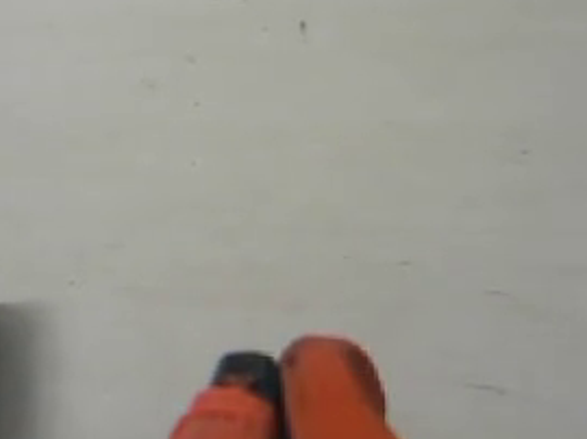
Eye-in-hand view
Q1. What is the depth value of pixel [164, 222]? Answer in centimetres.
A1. about 42.5 cm

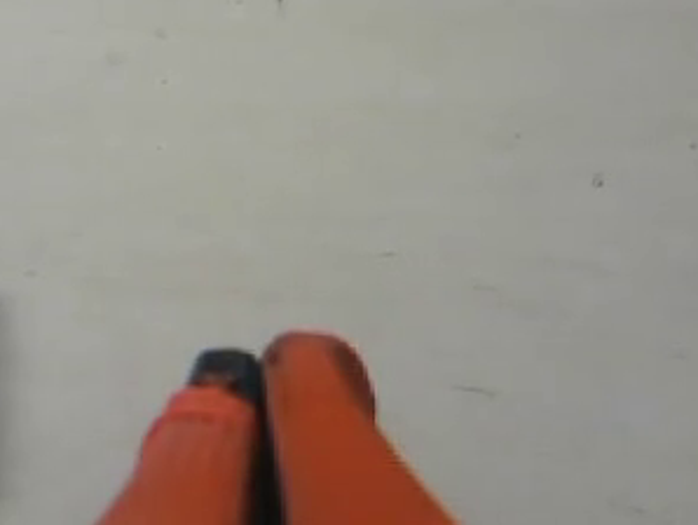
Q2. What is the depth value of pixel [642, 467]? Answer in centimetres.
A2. about 32.9 cm

